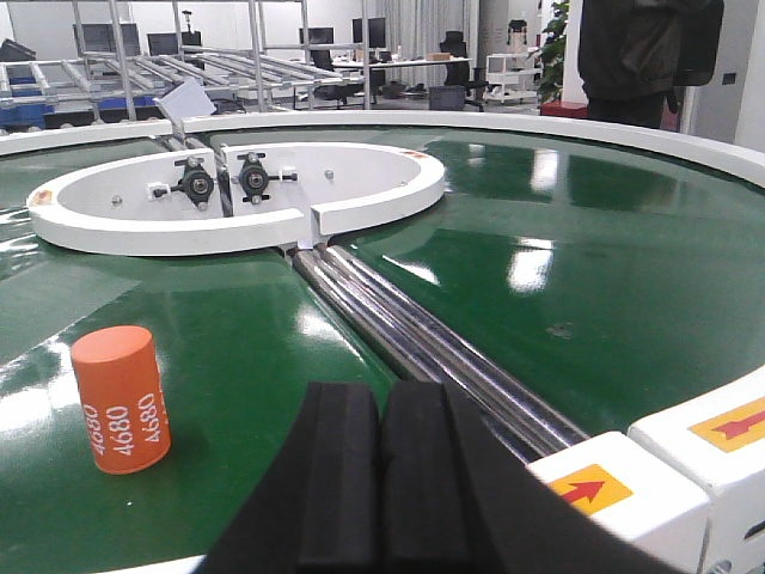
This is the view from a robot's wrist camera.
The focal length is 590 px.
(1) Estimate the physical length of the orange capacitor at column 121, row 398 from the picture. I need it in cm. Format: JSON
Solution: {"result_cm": 8.6}
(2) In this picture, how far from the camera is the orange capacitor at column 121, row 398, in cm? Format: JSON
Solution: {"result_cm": 33.5}
